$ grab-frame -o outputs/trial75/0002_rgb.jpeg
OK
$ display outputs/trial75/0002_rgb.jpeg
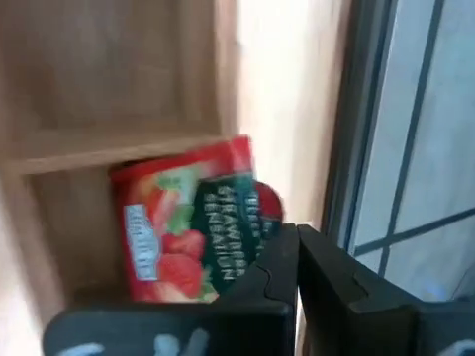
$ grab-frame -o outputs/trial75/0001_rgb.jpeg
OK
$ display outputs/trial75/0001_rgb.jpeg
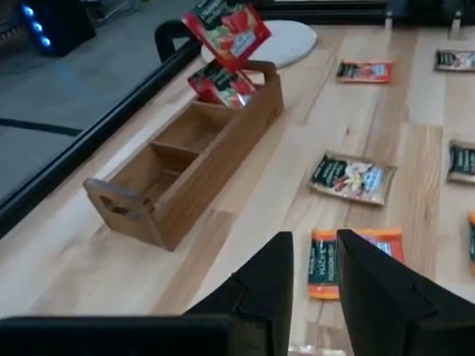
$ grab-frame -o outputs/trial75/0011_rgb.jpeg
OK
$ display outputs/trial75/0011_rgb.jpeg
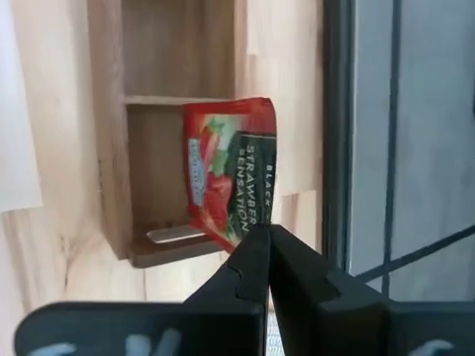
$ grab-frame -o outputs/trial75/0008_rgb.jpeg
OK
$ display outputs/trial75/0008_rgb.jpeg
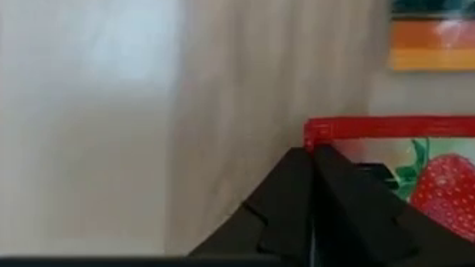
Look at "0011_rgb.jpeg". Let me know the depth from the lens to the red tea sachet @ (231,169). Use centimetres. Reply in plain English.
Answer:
The depth is 12.1 cm.
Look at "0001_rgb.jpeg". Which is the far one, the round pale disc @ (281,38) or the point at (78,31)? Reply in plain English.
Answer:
Probably the point at (78,31).
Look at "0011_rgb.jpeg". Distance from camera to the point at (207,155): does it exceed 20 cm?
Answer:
No
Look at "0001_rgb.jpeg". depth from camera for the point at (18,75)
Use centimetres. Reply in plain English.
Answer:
It's about 307.9 cm away.
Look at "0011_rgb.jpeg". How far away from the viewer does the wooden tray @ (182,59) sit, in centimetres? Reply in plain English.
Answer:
I'd estimate 21.5 cm.
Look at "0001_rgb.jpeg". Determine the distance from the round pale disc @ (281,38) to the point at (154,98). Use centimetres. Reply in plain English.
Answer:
Around 24.6 cm.
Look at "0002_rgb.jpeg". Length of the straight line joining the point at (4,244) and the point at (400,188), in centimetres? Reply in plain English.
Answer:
Best guess: 182.5 cm.
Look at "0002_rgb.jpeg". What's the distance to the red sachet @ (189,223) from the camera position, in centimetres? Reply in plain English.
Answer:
I'd say 12.3 cm.
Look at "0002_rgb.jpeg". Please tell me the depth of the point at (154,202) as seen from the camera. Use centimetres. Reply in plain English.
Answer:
12.6 cm from the camera.
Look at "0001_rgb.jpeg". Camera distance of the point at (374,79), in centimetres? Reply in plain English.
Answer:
Maybe 47.9 cm.
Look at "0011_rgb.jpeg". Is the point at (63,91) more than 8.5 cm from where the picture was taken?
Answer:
Yes
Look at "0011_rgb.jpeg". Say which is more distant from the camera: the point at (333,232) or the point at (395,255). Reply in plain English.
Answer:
The point at (395,255).
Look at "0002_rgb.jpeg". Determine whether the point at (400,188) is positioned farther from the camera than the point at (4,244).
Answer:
Yes
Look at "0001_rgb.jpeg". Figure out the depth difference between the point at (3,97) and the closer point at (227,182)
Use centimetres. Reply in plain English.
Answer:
My estimate is 241.5 cm.
